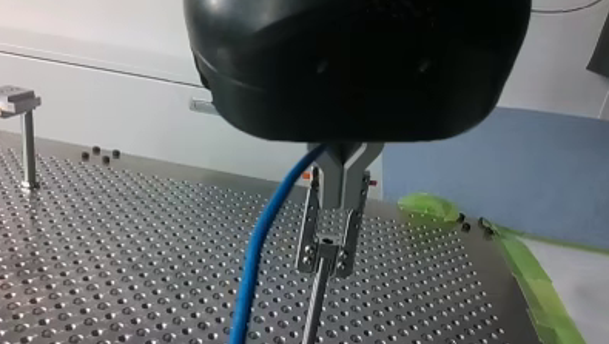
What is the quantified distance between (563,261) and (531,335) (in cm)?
20.3

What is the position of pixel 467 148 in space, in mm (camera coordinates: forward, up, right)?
(895, 44, 311)

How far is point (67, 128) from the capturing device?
1174mm

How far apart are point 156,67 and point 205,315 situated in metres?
0.910

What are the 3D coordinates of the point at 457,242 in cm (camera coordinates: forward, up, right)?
(57.8, -8.8, 18.8)

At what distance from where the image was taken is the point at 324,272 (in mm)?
263

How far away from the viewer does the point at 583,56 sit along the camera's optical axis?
3.938 feet

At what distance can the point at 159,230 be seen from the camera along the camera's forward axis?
49.0cm

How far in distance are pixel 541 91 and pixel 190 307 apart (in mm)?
1166

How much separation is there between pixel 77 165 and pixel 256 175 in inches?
22.91

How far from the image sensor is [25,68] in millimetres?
1127

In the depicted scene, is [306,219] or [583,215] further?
[583,215]

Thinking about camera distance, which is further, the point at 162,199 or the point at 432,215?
the point at 432,215

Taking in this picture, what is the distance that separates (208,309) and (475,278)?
28.7 centimetres

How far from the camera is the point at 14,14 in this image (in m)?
1.355

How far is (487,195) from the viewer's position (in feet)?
2.538

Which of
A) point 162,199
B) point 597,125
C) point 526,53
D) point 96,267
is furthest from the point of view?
point 526,53

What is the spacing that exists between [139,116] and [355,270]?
843mm

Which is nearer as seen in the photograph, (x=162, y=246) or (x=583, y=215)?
(x=162, y=246)

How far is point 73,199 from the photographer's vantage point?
1.720 ft

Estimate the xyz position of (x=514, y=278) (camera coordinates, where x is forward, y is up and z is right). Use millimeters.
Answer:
(515, -117, 230)

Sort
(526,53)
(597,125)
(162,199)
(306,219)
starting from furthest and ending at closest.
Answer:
1. (526,53)
2. (597,125)
3. (162,199)
4. (306,219)

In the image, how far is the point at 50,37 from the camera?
4.307 feet
